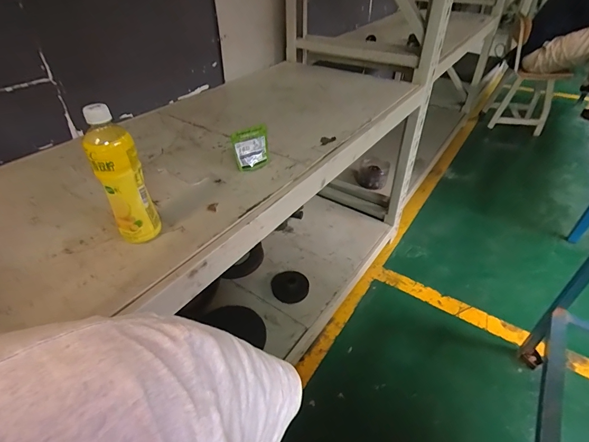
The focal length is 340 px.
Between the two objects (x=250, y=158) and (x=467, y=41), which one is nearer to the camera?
(x=250, y=158)

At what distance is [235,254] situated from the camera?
59.7cm

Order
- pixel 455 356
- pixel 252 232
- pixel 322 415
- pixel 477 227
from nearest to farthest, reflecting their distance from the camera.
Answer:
pixel 252 232 < pixel 322 415 < pixel 455 356 < pixel 477 227

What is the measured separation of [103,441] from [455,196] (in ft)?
6.654

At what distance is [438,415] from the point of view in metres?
1.055

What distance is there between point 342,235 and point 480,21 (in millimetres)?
1659

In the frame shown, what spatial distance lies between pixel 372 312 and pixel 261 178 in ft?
2.809

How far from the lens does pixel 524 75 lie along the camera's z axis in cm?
230.6

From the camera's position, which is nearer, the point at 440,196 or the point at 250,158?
the point at 250,158

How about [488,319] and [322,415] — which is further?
[488,319]

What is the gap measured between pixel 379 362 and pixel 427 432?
0.238 meters

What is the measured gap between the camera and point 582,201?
1.902 metres

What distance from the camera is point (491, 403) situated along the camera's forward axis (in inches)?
42.01

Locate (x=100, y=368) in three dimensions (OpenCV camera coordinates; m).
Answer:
(-0.093, 0.070, 0.161)

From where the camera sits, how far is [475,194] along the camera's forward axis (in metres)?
1.929

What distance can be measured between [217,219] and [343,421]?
2.727ft

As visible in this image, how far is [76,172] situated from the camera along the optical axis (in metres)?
0.750

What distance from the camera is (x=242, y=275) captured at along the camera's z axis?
1.336 m

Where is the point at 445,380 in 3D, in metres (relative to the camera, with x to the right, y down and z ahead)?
(0.501, 0.531, 1.132)

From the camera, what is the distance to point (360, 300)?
1.372 m

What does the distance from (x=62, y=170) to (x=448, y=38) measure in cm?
222.3

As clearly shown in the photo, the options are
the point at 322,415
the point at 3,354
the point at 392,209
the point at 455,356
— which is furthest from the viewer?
the point at 392,209

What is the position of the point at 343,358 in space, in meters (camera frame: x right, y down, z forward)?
(0.172, 0.487, 1.203)
